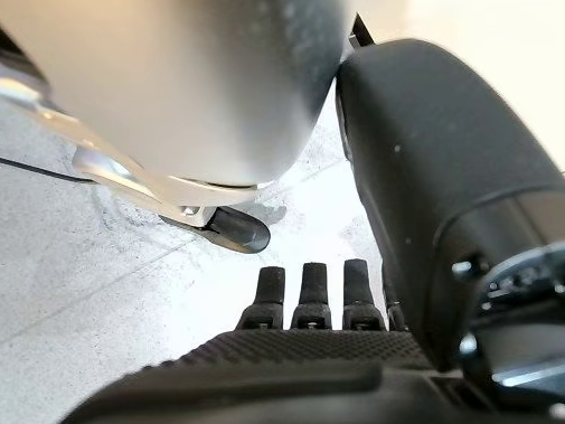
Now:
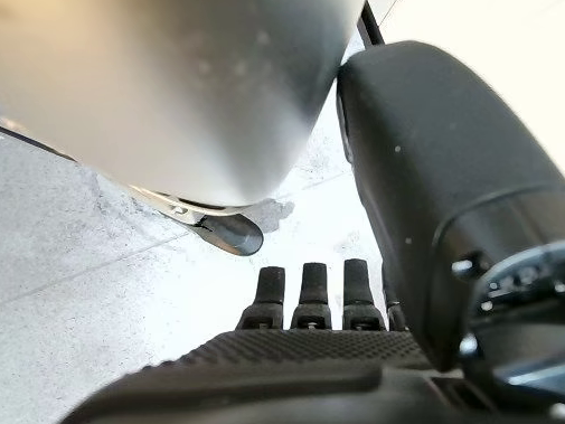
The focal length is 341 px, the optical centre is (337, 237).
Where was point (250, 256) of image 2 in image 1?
[259, 253]
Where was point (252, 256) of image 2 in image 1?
[261, 253]
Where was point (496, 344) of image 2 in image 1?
on the gripper
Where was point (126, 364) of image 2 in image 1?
hidden
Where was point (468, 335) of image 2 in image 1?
on the gripper
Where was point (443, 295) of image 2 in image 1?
on the gripper
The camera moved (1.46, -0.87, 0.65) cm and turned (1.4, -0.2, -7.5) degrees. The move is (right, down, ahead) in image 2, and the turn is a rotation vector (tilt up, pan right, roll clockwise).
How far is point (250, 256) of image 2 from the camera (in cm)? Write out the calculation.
Same point in image 1: (259, 253)
Lens distortion: small
Without the rotation = (259, 253) rotated by (-1.4, 0.2, 7.5) degrees = (258, 251)
Parallax in x = 258 − 250 = 8 px, too small to triangulate
Depth ≈ 59.9 cm
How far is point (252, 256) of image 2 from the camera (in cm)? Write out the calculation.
Same point in image 1: (261, 253)
Lens distortion: small
Without the rotation = (261, 253) rotated by (-1.4, 0.2, 7.5) degrees = (260, 251)
Parallax in x = 260 − 252 = 8 px, too small to triangulate
Depth ≈ 59.6 cm
